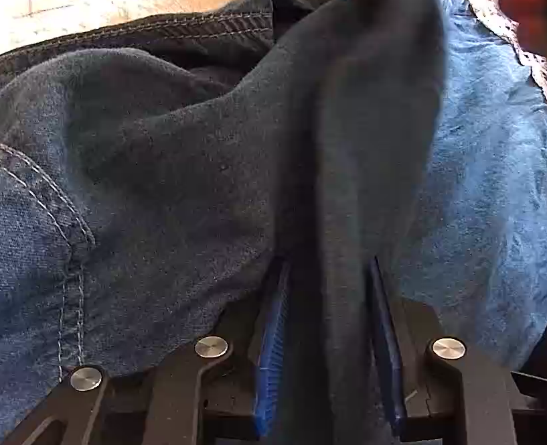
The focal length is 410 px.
The surface at (271, 262) and the surface at (18, 120) differ in depth, and the closer of them is the surface at (18, 120).
The z-distance from the camera to the surface at (535, 131) is 21 cm.
A straight line from the surface at (104, 298) to the surface at (271, 262) would be 5 cm long.
The vector from the surface at (535, 131) to the surface at (18, 120) has a length of 26 cm.
The distance of the surface at (247, 128) from the surface at (51, 73) is about 6 cm.
